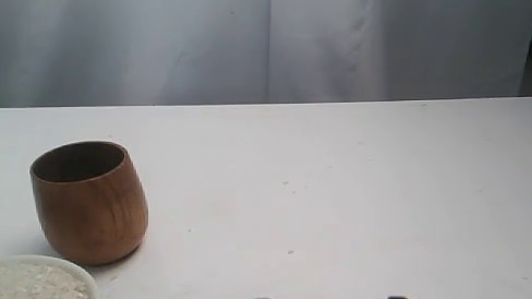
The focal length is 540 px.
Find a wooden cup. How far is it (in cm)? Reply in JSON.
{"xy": [86, 186], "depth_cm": 38.1}
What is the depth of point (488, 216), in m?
0.476
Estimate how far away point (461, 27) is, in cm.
83.9
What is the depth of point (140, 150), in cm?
57.2
